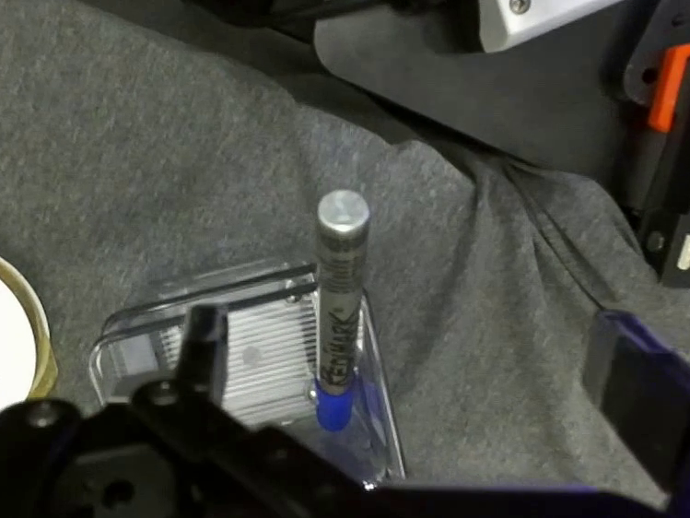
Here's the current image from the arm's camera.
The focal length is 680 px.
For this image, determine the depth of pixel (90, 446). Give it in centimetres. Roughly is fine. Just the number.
10

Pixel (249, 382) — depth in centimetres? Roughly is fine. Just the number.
33

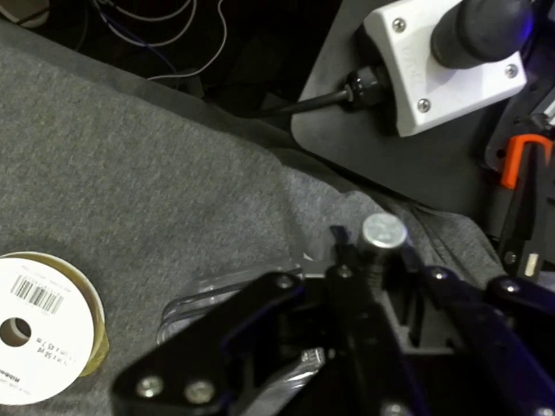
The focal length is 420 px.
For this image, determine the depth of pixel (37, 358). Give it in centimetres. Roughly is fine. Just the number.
29

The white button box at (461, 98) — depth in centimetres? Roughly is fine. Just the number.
25

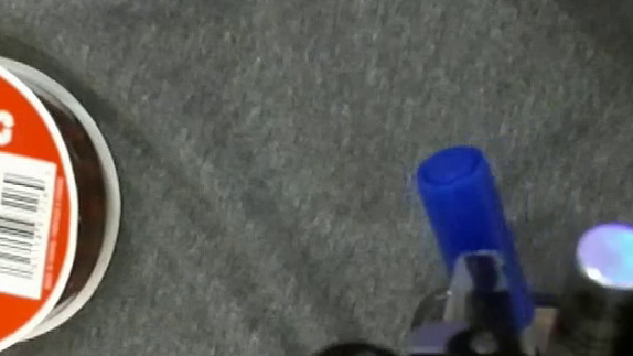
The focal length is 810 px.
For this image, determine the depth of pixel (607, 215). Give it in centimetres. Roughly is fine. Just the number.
26

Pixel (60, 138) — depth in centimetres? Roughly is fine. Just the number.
27

